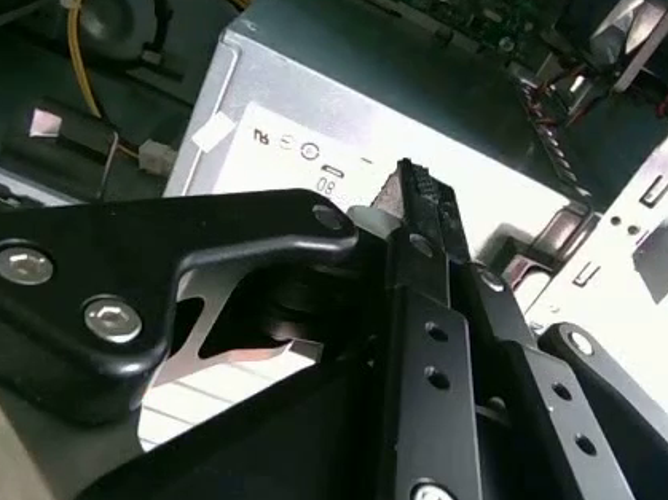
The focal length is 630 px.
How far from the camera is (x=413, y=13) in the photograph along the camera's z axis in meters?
0.325

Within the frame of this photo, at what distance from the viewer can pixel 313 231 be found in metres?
0.111

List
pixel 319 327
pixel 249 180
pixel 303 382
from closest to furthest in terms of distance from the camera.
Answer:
pixel 303 382, pixel 319 327, pixel 249 180

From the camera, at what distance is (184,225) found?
9.8 cm

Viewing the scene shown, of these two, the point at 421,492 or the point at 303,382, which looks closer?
the point at 421,492

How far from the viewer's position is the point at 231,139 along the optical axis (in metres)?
0.218

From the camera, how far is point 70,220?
89 millimetres

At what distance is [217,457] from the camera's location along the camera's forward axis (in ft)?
0.227

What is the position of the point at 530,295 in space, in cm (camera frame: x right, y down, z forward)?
(7.1, 1.7, 22.6)

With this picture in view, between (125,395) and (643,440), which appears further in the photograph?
(643,440)

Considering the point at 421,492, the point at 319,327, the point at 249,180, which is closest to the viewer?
the point at 421,492

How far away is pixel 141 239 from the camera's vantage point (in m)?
0.092

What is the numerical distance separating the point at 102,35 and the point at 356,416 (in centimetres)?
33.2

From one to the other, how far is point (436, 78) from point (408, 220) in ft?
0.508

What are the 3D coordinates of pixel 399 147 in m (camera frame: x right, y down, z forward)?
(0.022, -0.035, 0.214)

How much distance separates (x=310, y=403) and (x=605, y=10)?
0.743ft

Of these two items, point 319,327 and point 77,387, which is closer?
point 77,387

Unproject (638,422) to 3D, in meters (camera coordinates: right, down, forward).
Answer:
(0.049, 0.028, 0.099)

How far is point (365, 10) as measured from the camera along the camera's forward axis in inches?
12.65

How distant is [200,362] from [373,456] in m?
0.043

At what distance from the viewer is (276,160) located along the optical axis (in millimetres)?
221

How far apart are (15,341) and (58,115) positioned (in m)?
0.174
